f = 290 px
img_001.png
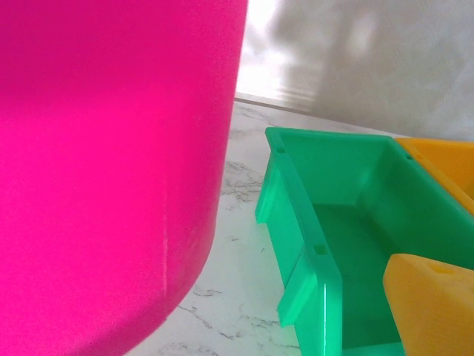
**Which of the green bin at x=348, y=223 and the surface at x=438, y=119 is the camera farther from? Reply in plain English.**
Of the two, the green bin at x=348, y=223 and the surface at x=438, y=119, the farther is the surface at x=438, y=119.

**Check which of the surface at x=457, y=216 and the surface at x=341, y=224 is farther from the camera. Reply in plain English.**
Of the two, the surface at x=457, y=216 and the surface at x=341, y=224, the farther is the surface at x=341, y=224.

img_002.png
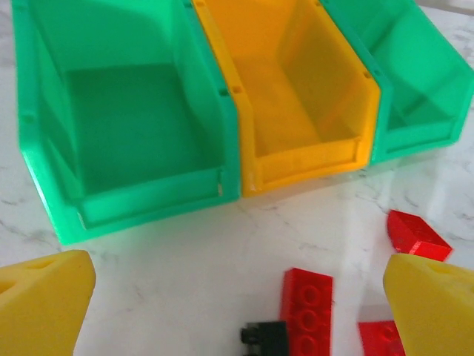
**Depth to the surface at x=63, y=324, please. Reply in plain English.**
Looking through the camera, the surface at x=63, y=324 is about 8.1 cm away.

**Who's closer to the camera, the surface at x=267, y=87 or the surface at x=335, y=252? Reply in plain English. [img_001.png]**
From the camera's viewpoint, the closer of the surface at x=267, y=87 and the surface at x=335, y=252 is the surface at x=335, y=252.

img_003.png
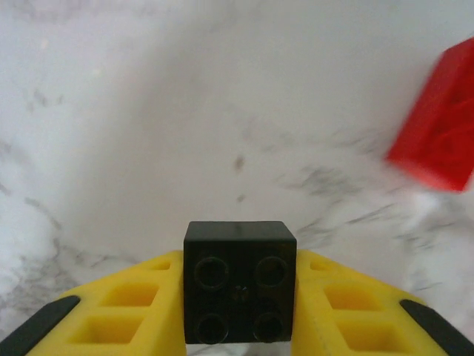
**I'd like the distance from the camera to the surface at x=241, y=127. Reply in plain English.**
From the lens, the surface at x=241, y=127 is about 13.8 cm away.

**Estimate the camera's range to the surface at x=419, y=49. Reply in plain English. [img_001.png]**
Seen from the camera, the surface at x=419, y=49 lies at a depth of 39.5 cm.

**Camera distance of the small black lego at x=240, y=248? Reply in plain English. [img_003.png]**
The small black lego at x=240, y=248 sits 8.0 cm from the camera.

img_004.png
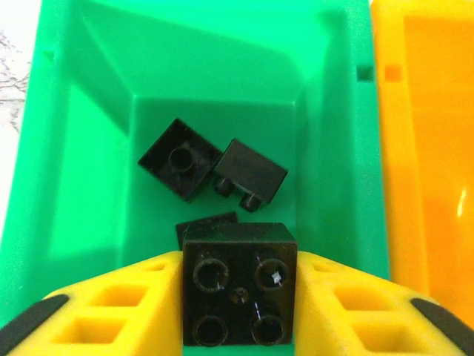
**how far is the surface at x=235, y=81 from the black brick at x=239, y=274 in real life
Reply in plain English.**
The real-world distance between the black brick at x=239, y=274 and the surface at x=235, y=81 is approximately 11.0 cm.

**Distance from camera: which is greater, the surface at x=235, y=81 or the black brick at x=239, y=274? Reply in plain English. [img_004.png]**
Comparing the black brick at x=239, y=274 and the surface at x=235, y=81, the more distant object is the surface at x=235, y=81.

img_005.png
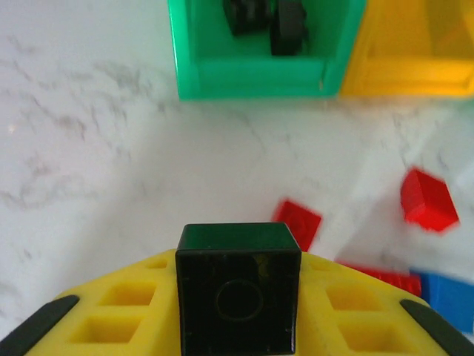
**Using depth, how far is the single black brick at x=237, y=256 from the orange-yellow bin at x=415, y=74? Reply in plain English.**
The segment joining the single black brick at x=237, y=256 and the orange-yellow bin at x=415, y=74 has a length of 22.7 cm.

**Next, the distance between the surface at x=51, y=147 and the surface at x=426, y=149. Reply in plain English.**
Straight-line distance, the surface at x=51, y=147 to the surface at x=426, y=149: 31.5 cm.

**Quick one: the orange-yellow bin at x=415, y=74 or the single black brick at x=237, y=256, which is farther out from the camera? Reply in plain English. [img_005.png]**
Of the pair the single black brick at x=237, y=256 and the orange-yellow bin at x=415, y=74, the one farther out is the orange-yellow bin.

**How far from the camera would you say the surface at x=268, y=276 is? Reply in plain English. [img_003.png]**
In camera coordinates, the surface at x=268, y=276 has a depth of 8.0 cm.

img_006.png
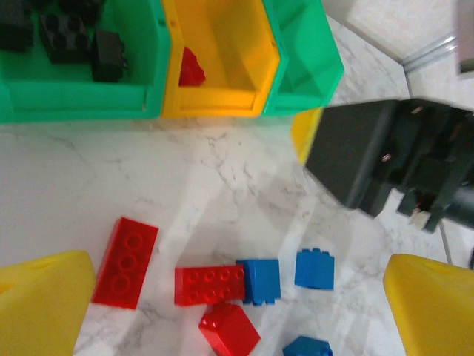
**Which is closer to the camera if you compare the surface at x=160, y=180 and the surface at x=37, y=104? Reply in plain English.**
Looking at the surface at x=160, y=180 and the surface at x=37, y=104, what sits nearer the lens is the surface at x=37, y=104.

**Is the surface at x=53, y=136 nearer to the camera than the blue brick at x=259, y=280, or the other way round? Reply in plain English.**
The nearer to the camera, of the blue brick at x=259, y=280 and the surface at x=53, y=136, is the surface at x=53, y=136.

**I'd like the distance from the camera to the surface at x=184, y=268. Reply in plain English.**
The distance from the camera to the surface at x=184, y=268 is 24.7 cm.

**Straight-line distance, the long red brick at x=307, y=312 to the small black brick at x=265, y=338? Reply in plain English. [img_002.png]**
Measured point to point, the long red brick at x=307, y=312 and the small black brick at x=265, y=338 are 3.8 cm apart.

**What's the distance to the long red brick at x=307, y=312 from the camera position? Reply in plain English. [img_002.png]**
The distance between the lens and the long red brick at x=307, y=312 is 19.6 cm.

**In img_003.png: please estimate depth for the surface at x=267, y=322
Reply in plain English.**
The distance from the camera to the surface at x=267, y=322 is 8.1 cm.

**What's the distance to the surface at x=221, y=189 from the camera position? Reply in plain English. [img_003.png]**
Looking through the camera, the surface at x=221, y=189 is about 13.8 cm away.

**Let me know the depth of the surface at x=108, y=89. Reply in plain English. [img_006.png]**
The surface at x=108, y=89 is at a depth of 21.9 cm.

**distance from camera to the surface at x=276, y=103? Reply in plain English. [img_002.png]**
The distance between the lens and the surface at x=276, y=103 is 29.9 cm.

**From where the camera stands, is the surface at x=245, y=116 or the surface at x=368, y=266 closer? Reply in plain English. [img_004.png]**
Looking at the surface at x=245, y=116 and the surface at x=368, y=266, what sits nearer the lens is the surface at x=368, y=266.

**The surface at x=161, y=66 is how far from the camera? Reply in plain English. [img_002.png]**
The picture puts the surface at x=161, y=66 at a depth of 28.8 cm.

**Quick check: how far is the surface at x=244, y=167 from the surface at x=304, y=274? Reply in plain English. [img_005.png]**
distance from the surface at x=244, y=167 to the surface at x=304, y=274 is roughly 16.5 cm

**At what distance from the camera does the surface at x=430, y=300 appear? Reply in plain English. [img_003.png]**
The estimated depth of the surface at x=430, y=300 from the camera is 15.4 cm.

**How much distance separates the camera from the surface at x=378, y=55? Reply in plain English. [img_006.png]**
The surface at x=378, y=55 is at a depth of 65.0 cm.

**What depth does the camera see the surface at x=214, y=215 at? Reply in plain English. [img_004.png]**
The surface at x=214, y=215 appears at a camera distance of 16.5 cm.

